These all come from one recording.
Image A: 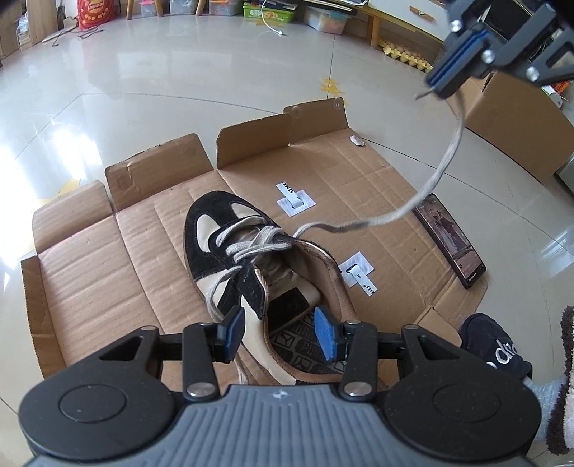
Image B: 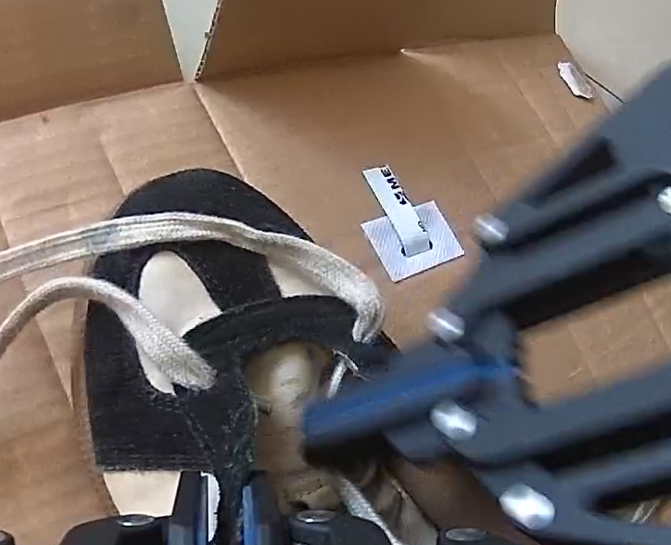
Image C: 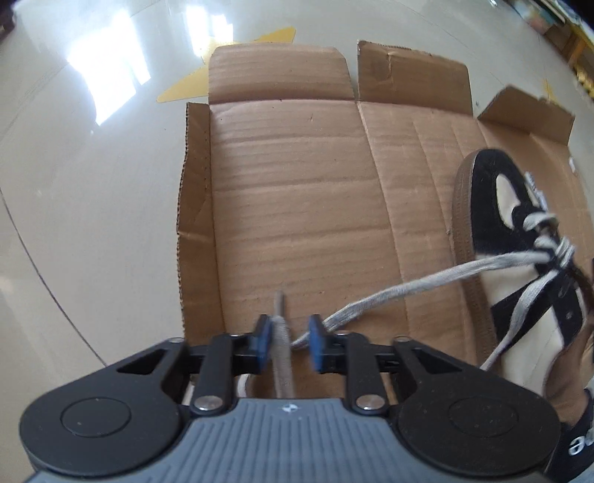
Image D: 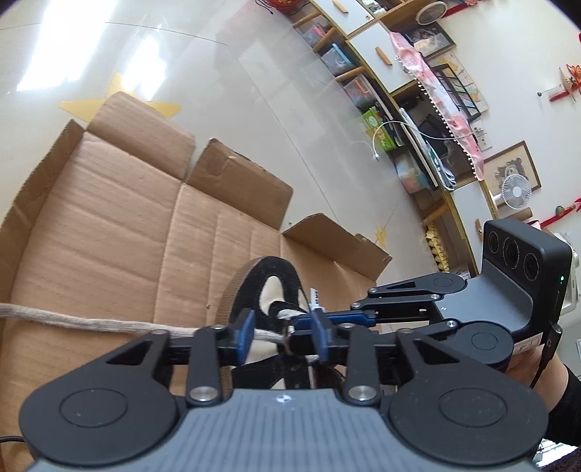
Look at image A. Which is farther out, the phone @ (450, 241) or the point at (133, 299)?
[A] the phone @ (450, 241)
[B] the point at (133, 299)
[A] the phone @ (450, 241)
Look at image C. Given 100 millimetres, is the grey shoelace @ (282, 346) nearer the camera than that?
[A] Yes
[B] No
[B] No
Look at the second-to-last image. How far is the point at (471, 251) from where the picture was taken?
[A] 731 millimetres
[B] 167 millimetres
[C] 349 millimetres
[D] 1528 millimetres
[B] 167 millimetres
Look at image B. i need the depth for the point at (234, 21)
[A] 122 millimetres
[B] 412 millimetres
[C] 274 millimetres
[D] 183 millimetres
[C] 274 millimetres
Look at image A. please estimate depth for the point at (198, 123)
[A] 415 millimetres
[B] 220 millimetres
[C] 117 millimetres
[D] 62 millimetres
[A] 415 millimetres
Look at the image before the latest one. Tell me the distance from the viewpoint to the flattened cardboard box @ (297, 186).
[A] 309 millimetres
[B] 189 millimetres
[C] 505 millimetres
[B] 189 millimetres
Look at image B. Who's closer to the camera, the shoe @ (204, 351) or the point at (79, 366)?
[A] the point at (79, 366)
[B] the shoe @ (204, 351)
[B] the shoe @ (204, 351)
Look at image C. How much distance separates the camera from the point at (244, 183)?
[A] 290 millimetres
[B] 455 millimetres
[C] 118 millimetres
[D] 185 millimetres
[D] 185 millimetres
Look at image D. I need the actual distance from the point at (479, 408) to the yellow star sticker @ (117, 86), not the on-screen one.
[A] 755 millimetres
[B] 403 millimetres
[B] 403 millimetres
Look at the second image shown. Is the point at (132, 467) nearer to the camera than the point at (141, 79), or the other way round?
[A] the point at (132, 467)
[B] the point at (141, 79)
[A] the point at (132, 467)
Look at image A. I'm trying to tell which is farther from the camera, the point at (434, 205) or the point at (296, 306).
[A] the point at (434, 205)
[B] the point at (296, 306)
[A] the point at (434, 205)
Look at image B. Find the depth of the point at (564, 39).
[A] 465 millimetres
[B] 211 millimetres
[A] 465 millimetres
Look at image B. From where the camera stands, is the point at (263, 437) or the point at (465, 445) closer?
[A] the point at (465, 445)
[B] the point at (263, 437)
[A] the point at (465, 445)
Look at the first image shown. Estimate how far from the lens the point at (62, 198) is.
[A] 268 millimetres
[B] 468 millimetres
[A] 268 millimetres
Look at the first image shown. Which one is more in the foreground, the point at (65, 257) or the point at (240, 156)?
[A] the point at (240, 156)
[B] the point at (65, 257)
[B] the point at (65, 257)
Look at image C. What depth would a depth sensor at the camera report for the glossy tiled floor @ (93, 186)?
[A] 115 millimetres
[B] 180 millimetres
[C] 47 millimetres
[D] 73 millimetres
[B] 180 millimetres
